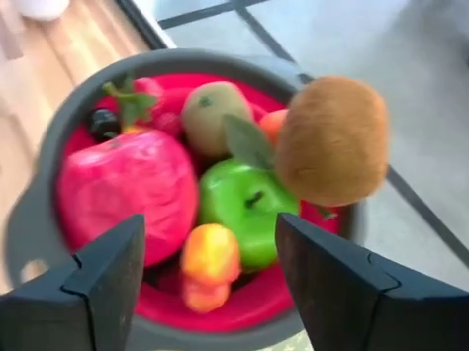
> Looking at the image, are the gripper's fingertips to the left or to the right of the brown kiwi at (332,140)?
left
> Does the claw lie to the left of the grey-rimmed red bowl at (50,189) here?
no
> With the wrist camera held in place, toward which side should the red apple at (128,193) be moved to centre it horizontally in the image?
right
